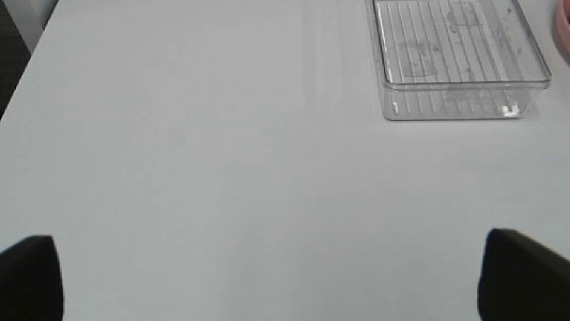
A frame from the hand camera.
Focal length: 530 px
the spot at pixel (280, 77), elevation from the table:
0.0cm
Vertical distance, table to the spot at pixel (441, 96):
3.1cm
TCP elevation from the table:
24.3cm
